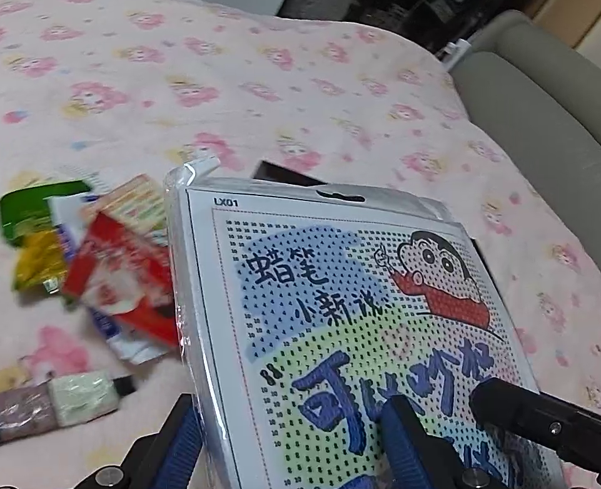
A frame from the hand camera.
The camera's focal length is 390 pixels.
(1) Work out how far the pink floral bedspread seen at [43, 84] is from the camera's viewpoint. Answer in centimetres. Leave out the unit.
Solution: 44.1
(2) Pixel [531, 313] — depth? Answer in centimetres. Leave out the unit.
Solution: 53.8
(3) Between pixel [79, 115] and pixel [80, 219], what's closest to the camera?
Solution: pixel [80, 219]
